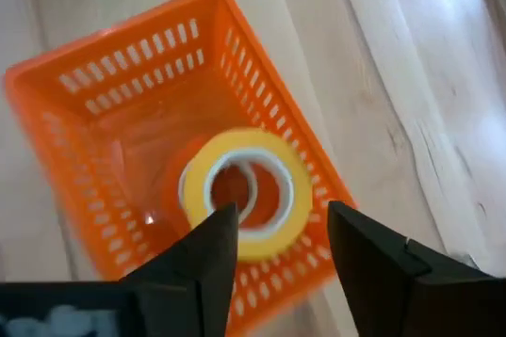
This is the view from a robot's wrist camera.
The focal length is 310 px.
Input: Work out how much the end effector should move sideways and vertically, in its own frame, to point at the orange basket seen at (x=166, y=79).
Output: You'd move 2.6in left and 1.6in up.
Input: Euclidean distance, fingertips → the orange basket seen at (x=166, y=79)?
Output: 4.8in away.
